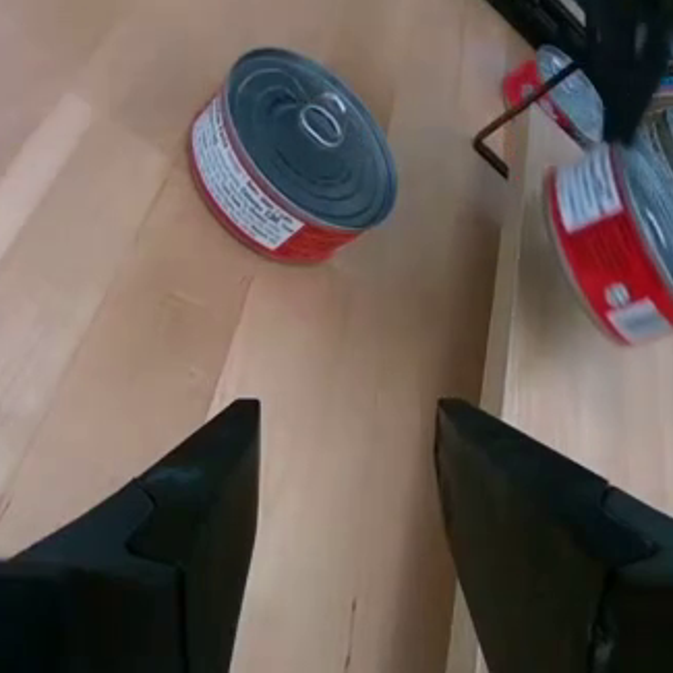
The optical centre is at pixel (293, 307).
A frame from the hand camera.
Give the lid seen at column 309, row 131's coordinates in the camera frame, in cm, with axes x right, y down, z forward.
(0.6, -7.1, 27.1)

